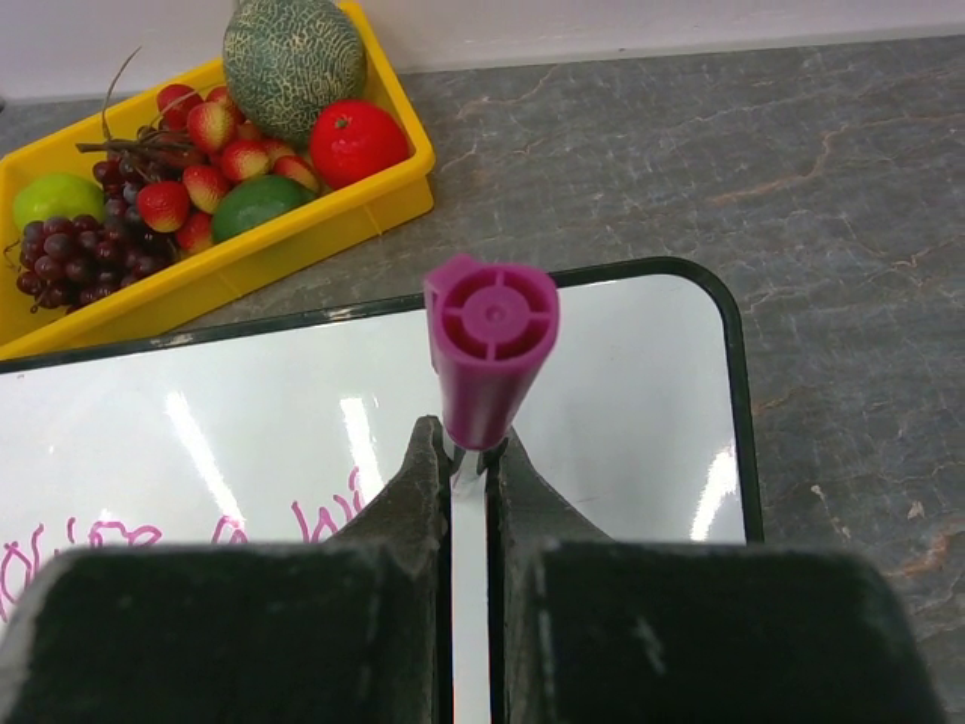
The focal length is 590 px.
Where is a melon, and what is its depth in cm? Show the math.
Pixel: (293, 56)
Endpoints: (225, 73), (365, 73)
Apparent size = 365 - 225 = 140 px
Real size ≈ 11.2 cm
Depth = focal length · real size / apparent size = 590 · 11.2 / 140 = 47.2 cm
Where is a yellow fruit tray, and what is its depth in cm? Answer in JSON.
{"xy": [356, 211], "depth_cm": 44.7}
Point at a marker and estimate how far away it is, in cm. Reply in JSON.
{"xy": [493, 312], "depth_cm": 6.1}
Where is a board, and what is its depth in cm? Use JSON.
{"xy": [238, 433], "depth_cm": 22.5}
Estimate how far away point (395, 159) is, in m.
0.464
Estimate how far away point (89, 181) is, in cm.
52.9
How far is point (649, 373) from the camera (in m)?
0.195
